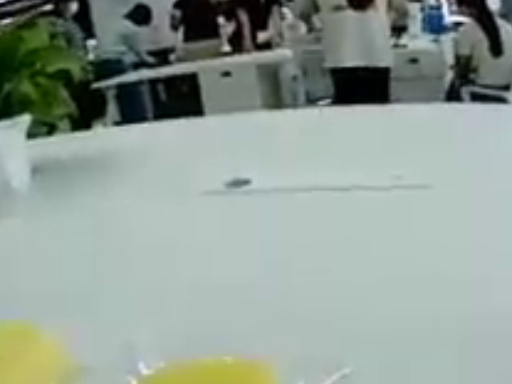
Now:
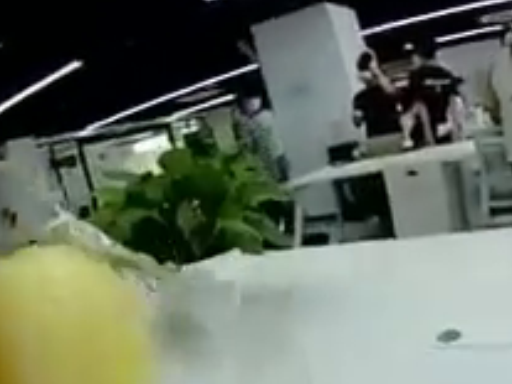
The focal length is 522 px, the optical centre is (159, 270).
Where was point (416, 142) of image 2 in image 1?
[234, 47]
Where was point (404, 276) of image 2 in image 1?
[199, 140]
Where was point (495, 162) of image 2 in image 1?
[314, 68]
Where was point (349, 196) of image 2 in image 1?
[162, 96]
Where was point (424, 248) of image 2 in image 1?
[224, 121]
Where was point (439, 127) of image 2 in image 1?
[259, 35]
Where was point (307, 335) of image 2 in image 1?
[93, 192]
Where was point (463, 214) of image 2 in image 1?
hidden
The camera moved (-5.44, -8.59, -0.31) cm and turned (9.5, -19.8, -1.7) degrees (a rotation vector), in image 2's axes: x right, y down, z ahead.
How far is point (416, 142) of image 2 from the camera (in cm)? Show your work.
Match in image 1: (234, 47)
Lens distortion: too large to triangulate
Depth by eye ~ 385.9 cm
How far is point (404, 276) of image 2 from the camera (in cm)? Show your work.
Match in image 1: (199, 140)
Lens distortion: too large to triangulate
Depth by eye ~ 89.3 cm
